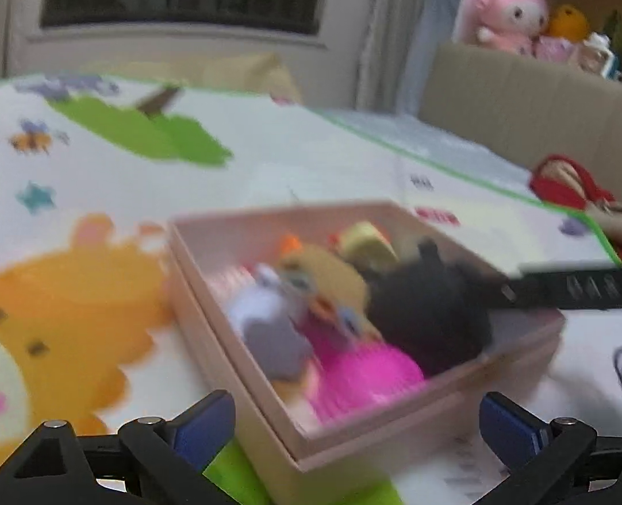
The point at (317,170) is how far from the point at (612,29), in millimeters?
1231 millimeters
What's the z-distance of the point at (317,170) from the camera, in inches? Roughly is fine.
24 inches
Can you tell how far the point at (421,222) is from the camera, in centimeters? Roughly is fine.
34 centimeters
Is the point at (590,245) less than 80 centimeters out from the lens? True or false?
True
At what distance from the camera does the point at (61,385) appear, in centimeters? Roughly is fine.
21 centimeters
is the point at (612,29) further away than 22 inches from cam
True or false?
True
